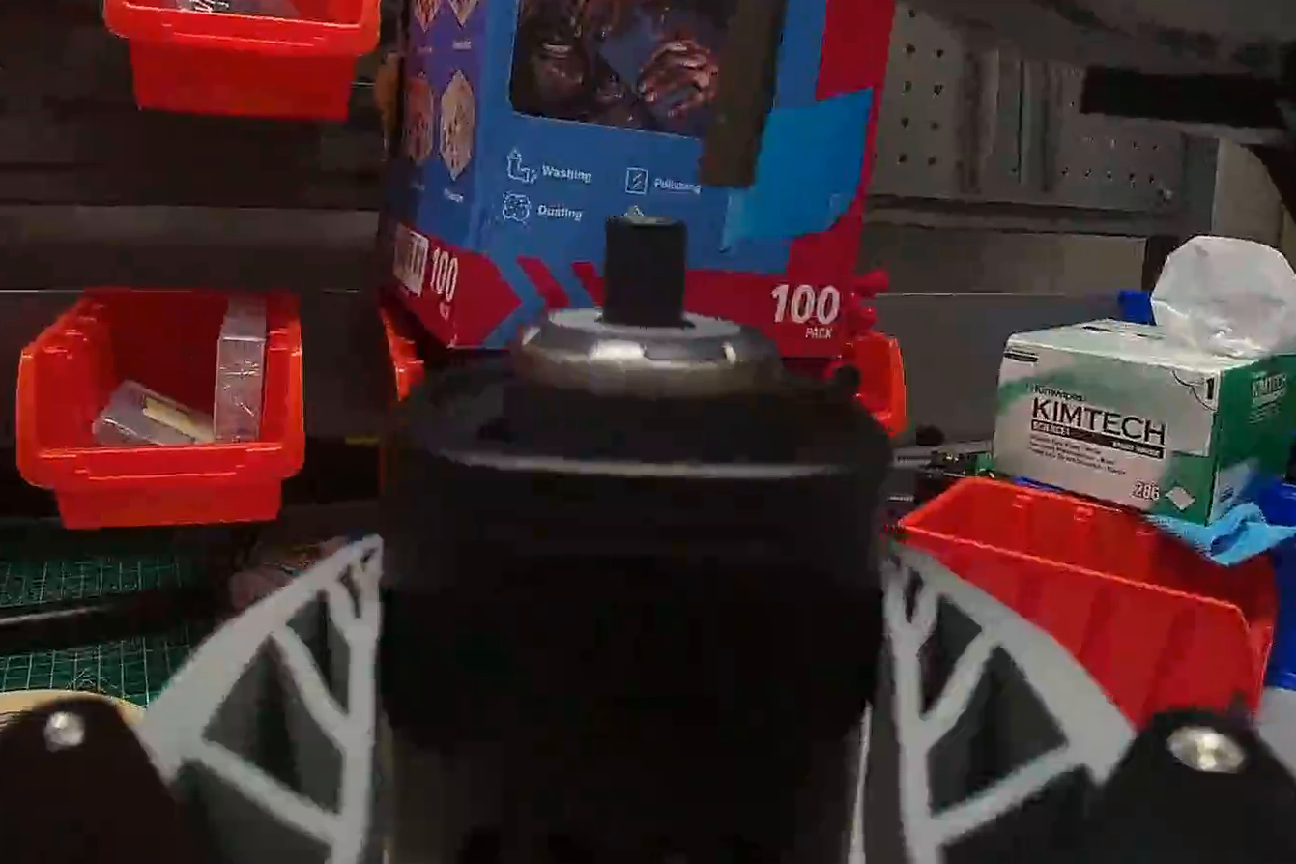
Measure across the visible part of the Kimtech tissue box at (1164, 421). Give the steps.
Real size ~ 15.7 cm
Edge pixels: (998, 390), (1291, 446)
Apparent size = sqrt((1291 - 998)**2 + (446 - 390)**2) = 298 px
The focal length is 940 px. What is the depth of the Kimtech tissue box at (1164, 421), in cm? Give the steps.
Depth = focal length * real size / apparent size = 940 * 15.7 / 298 = 49.5 cm
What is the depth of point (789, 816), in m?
0.103
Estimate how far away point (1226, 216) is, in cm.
92.5
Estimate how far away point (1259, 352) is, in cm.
44.0
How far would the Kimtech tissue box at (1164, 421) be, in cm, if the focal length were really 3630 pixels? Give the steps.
Depth = focal length * real size / apparent size = 3630 * 15.7 / 298 = 191.2 cm
